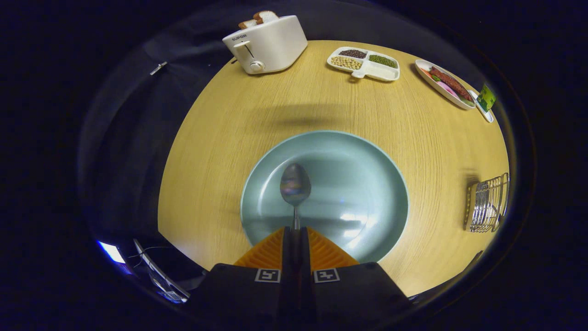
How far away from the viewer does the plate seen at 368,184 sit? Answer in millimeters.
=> About 175 mm.
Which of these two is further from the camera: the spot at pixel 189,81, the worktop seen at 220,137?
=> The spot at pixel 189,81.
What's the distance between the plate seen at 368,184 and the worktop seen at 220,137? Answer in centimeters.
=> About 27.4 cm.
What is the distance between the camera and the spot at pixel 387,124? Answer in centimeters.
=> About 19.6 cm.
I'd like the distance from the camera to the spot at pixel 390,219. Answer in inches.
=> About 6.0 in.
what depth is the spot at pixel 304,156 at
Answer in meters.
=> About 0.200 m.
